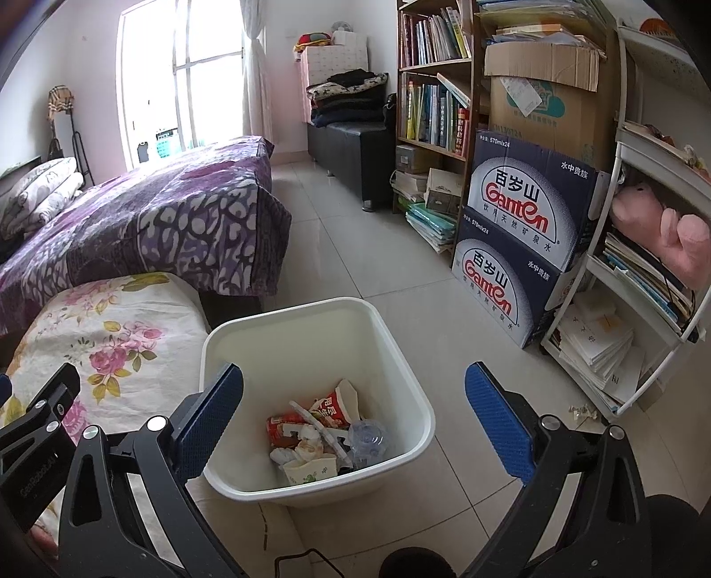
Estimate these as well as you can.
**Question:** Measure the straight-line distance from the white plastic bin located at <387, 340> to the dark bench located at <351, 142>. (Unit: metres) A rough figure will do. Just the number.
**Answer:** 1.08

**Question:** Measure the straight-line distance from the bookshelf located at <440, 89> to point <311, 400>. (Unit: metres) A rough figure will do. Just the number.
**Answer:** 1.01

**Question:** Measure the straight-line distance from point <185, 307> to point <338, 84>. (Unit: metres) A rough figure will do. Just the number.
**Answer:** 1.69

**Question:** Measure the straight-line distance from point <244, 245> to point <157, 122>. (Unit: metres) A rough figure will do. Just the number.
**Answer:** 2.54

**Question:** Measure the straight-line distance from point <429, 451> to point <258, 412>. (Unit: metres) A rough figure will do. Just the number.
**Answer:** 0.32

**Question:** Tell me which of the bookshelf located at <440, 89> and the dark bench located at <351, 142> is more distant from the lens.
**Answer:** dark bench

